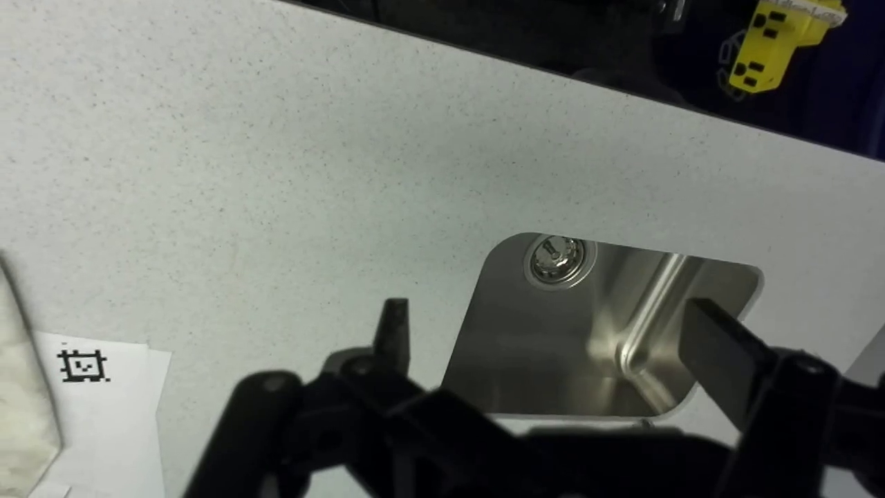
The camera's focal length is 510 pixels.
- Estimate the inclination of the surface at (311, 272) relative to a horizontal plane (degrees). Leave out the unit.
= 0
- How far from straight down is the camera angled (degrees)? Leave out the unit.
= 33
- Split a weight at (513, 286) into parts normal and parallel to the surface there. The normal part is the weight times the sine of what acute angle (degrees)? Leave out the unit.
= 84
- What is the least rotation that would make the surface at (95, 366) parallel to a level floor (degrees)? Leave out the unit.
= 1
